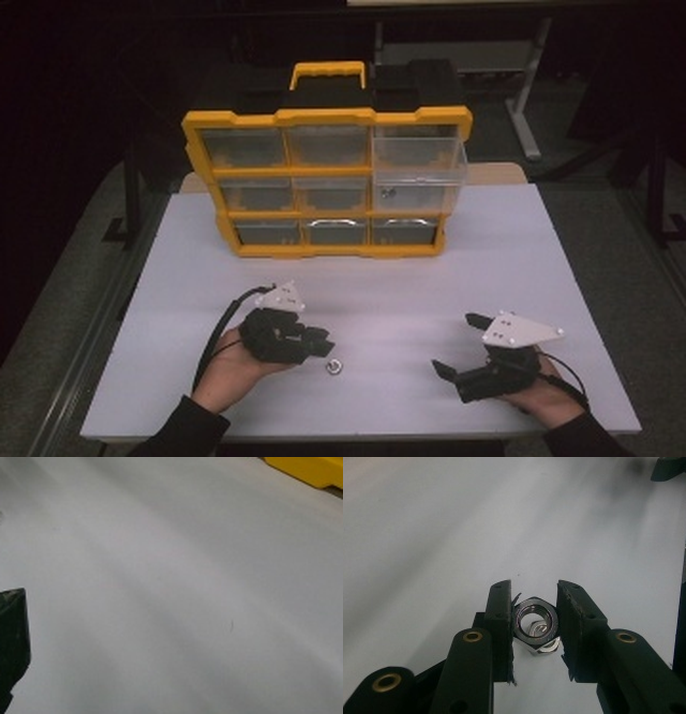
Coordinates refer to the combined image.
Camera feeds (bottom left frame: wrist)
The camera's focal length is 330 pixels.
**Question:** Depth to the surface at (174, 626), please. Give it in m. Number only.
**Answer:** 0.165

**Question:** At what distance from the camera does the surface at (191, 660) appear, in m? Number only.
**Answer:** 0.153

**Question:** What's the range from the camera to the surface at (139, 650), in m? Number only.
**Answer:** 0.155

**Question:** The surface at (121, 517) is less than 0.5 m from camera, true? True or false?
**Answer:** true

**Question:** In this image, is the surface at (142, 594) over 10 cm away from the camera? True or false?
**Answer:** true

